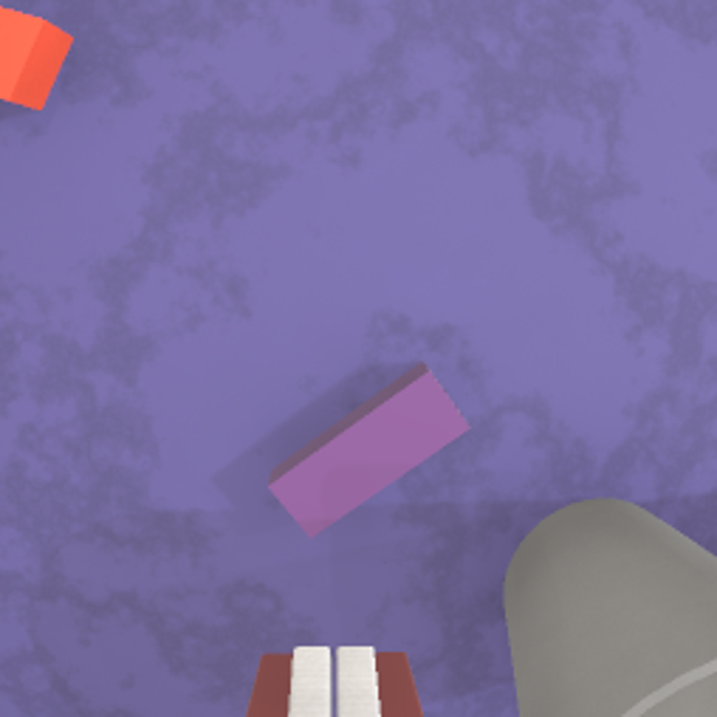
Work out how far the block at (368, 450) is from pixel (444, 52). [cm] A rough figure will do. 12 centimetres.
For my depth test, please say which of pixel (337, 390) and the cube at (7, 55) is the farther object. Pixel (337, 390).
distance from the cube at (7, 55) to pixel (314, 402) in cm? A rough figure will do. 13 centimetres.
